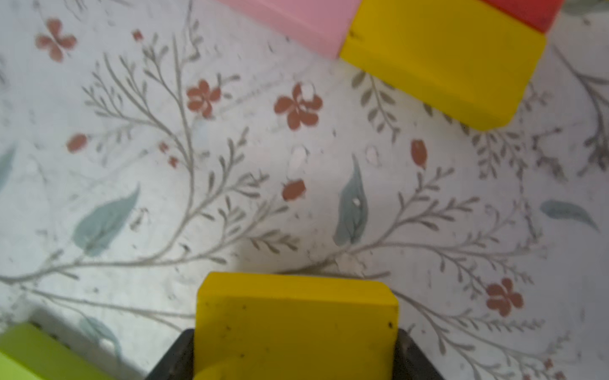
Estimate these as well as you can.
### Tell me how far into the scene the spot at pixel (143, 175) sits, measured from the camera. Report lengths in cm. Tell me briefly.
I'd estimate 10.5 centimeters.

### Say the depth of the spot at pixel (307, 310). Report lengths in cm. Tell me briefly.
8.5 centimeters or so.

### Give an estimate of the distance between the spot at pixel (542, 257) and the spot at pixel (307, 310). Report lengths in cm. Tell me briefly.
The distance is about 9.6 centimeters.

